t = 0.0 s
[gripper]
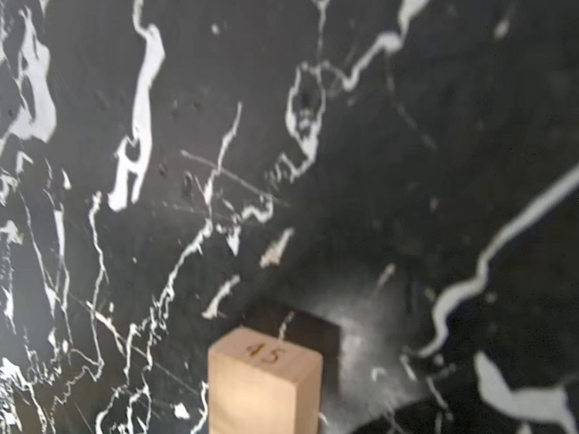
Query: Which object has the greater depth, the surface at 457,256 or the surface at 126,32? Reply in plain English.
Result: Comparing the surface at 457,256 with the surface at 126,32, the object at greater depth is the surface at 126,32.
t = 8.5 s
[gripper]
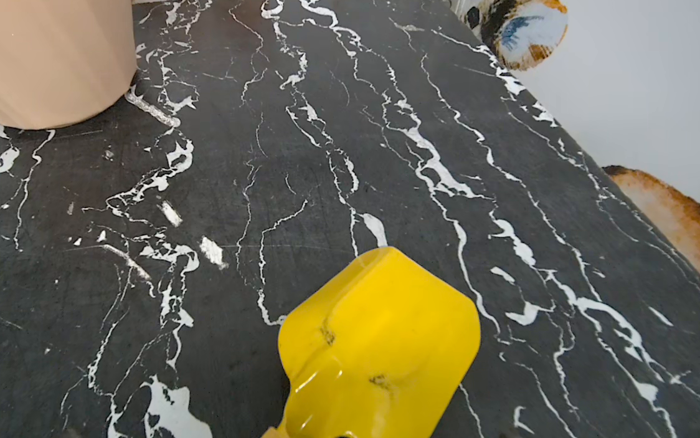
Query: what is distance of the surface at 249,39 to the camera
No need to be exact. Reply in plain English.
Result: By my estimate, the surface at 249,39 is 33 centimeters from the camera.
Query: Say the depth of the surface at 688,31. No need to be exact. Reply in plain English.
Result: Looking through the camera, the surface at 688,31 is about 28 centimeters away.
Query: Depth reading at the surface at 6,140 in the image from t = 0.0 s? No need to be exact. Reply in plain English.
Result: From where the picture was taken, the surface at 6,140 in the image from t = 0.0 s is about 14 centimeters away.
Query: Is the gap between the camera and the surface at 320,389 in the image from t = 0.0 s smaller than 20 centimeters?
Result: yep
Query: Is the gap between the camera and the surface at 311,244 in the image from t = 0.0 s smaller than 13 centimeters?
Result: yep
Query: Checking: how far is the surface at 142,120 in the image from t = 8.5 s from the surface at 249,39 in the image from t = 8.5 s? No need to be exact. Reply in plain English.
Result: The distance of the surface at 142,120 in the image from t = 8.5 s from the surface at 249,39 in the image from t = 8.5 s is about 12 centimeters.
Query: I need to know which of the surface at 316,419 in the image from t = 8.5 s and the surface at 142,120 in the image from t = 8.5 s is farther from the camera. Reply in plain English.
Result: Of the surface at 316,419 in the image from t = 8.5 s and the surface at 142,120 in the image from t = 8.5 s, the more remote from the camera is the surface at 142,120 in the image from t = 8.5 s.
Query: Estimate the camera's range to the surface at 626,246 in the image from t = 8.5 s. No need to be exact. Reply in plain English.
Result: Along the camera's viewing axis, the surface at 626,246 in the image from t = 8.5 s is 24 centimeters out.
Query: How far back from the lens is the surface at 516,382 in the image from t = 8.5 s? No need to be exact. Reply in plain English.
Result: The distance between the camera and the surface at 516,382 in the image from t = 8.5 s comes out to 19 centimeters.
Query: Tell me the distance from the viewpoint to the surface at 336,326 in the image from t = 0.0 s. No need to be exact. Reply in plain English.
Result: The estimated depth of the surface at 336,326 in the image from t = 0.0 s from the camera is 9 centimeters.
